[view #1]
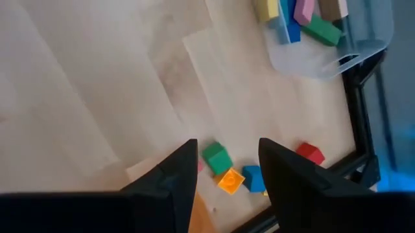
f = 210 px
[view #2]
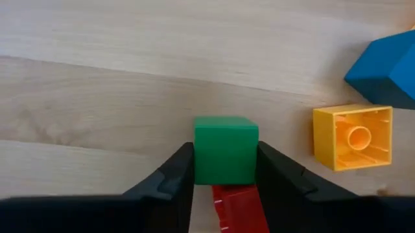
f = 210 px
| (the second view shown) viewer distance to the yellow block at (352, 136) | 0.114 m |
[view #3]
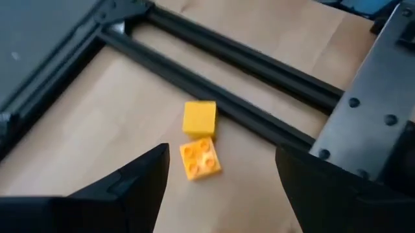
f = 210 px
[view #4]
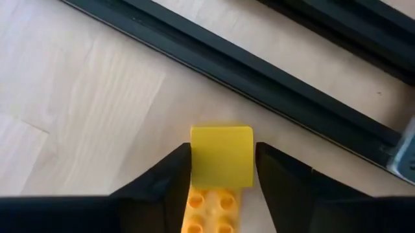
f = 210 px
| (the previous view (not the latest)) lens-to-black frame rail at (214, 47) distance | 0.243 m |
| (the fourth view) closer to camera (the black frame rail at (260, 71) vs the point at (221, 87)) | The black frame rail at (260, 71) |
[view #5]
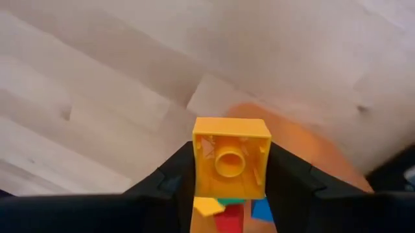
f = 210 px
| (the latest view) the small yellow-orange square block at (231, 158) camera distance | 0.092 m |
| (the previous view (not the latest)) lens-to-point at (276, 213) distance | 0.082 m |
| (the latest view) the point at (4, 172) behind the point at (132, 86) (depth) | 0.128 m |
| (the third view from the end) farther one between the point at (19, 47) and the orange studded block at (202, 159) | The point at (19, 47) |
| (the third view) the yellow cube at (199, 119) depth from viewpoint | 0.200 m |
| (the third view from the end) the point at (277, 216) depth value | 0.190 m |
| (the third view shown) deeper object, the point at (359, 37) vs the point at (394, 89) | The point at (359, 37) |
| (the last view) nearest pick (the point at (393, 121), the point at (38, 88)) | The point at (393, 121) |
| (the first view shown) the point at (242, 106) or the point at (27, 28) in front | The point at (27, 28) |
